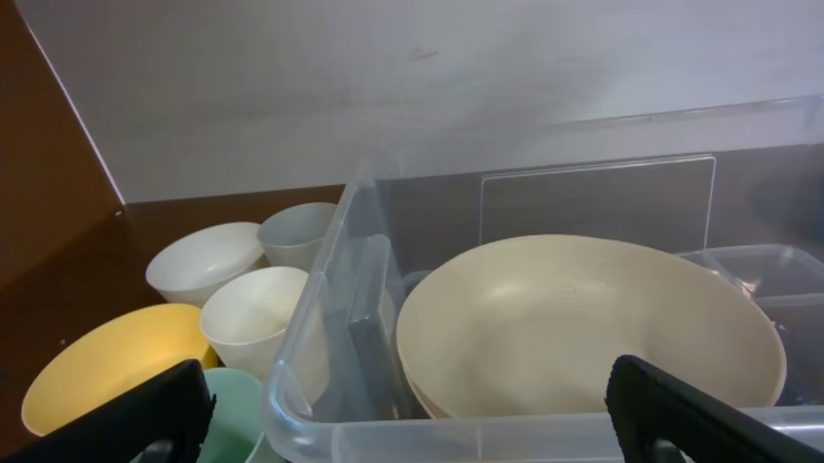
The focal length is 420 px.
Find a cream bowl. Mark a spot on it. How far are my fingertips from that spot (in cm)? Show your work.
Where the fingertips would meet: at (409, 380), depth ≈ 9.5 cm
Cream bowl: at (581, 320), depth ≈ 30.7 cm
Forward = object depth - fingertip depth = 30.7 - 9.5 = 21.2 cm
Right of the fingertips ≈ 12.4 cm
Down from the fingertips ≈ 3.1 cm
Distance = sqrt(forward^2 + right^2 + down^2) = sqrt(21.2^2 + 12.4^2 + 3.1^2) = 24.8 cm
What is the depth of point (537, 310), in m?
0.32
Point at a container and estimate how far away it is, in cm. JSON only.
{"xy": [446, 436], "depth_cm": 13.0}
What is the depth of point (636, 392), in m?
0.09
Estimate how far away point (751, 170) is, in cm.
34.2
